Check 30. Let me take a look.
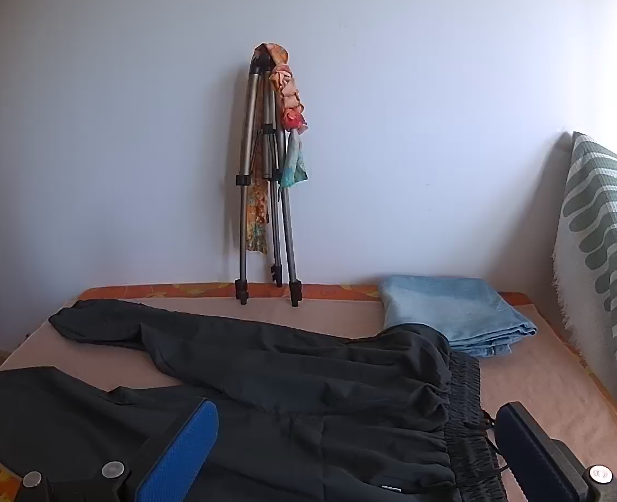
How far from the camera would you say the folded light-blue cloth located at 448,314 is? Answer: Close to 53.4 cm.
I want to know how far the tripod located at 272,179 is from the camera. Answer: Around 63.8 cm.
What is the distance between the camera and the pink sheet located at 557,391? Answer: Maybe 35.6 cm.
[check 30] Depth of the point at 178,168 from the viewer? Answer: It's 67.9 cm away.
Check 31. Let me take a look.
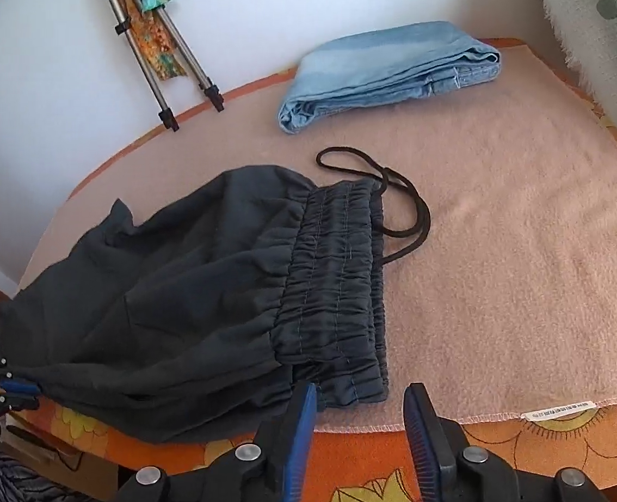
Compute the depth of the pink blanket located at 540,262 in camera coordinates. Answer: The camera is 18.0 cm from the pink blanket located at 540,262.
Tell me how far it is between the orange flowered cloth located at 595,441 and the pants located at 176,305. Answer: The distance is about 27.4 cm.
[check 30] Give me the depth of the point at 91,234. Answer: Looks like 69.2 cm.
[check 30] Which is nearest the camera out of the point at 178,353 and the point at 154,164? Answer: Closer: the point at 178,353
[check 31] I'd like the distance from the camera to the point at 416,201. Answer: The depth is 24.4 cm.
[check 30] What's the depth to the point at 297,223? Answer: Around 71.8 cm.
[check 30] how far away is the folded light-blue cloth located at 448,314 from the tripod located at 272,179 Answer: Around 41.1 cm, point to point.
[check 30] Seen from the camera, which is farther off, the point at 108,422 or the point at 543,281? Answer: The point at 543,281 is farther.
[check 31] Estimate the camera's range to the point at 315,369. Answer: Estimated at 16.8 cm.
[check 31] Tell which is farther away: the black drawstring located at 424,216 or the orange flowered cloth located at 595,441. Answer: The black drawstring lies farther out.
